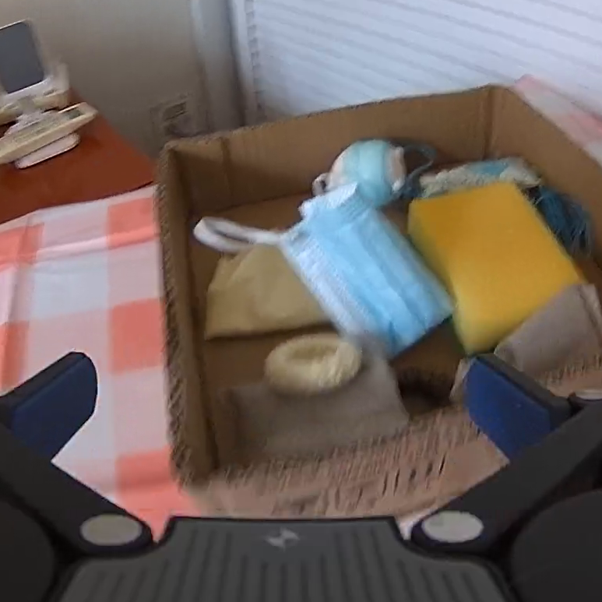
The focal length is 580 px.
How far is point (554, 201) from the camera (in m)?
0.34
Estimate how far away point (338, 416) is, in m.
0.24
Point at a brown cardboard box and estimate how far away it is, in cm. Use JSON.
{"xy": [251, 174], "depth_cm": 39.4}
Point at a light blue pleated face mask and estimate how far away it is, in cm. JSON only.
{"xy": [364, 273], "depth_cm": 26.6}
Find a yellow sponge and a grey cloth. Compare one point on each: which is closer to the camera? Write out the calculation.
Yellow sponge: at (484, 241), depth ≈ 29.5 cm
Grey cloth: at (277, 424), depth ≈ 24.4 cm
Depths: 24.4 < 29.5
Closer to the camera: grey cloth
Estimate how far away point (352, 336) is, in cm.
27.1
